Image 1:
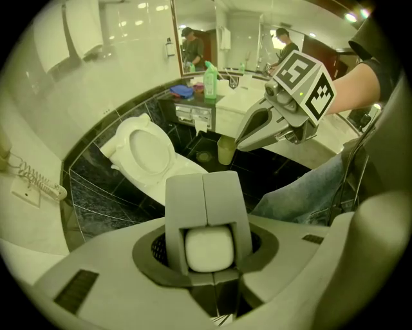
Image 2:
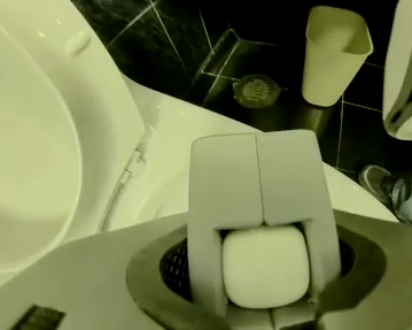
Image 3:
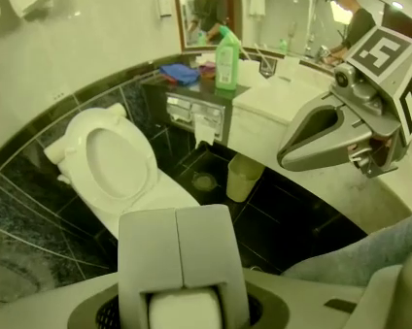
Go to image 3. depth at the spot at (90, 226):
75.9 centimeters
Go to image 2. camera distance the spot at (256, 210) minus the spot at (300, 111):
-54.5 centimeters
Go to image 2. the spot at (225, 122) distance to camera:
26.4 centimeters
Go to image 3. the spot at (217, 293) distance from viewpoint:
6.0 centimeters
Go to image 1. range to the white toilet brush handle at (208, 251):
5.9 centimeters
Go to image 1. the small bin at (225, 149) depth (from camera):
96.0 centimeters
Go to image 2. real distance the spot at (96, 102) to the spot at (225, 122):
17.8 centimeters
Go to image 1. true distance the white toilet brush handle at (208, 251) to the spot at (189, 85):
107.8 centimeters
